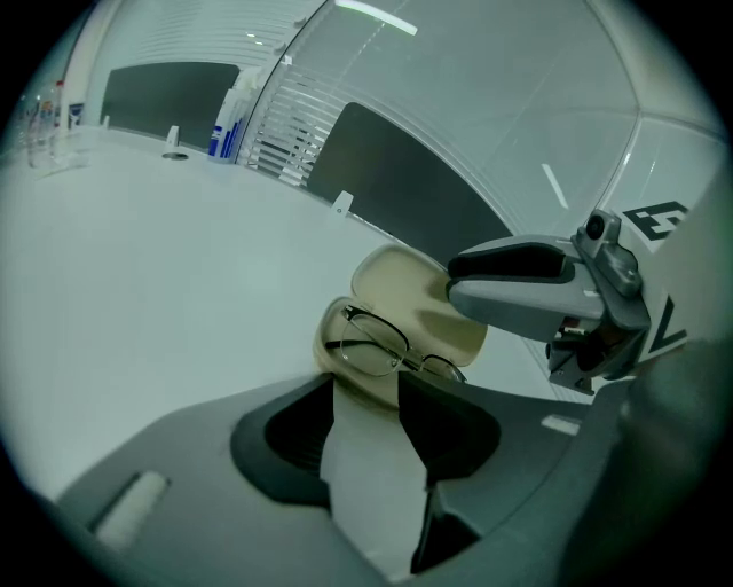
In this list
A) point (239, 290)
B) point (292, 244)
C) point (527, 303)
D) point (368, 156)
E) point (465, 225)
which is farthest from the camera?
point (465, 225)

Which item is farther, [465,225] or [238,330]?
[465,225]

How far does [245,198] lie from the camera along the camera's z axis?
0.237 metres

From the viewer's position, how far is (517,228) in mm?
483

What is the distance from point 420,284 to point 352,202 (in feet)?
1.149

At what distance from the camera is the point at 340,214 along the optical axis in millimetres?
418

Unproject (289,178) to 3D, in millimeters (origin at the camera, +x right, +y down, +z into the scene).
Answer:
(-201, -293, 383)

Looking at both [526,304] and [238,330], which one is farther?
[238,330]

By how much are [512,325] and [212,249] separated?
254 mm

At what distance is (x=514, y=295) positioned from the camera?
77 millimetres

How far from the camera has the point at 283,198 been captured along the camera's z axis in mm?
313

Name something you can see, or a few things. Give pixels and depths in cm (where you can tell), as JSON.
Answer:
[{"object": "dark panel", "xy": [401, 185], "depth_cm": 39.0}, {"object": "lid", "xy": [407, 288]}]

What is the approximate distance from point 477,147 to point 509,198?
0.662 ft

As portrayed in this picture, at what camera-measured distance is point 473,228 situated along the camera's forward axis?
0.461 m

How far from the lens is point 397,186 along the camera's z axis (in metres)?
0.392

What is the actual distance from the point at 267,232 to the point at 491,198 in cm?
59.9

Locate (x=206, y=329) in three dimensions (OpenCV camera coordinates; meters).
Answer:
(-0.108, 0.027, 0.091)

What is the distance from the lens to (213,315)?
10.0 cm
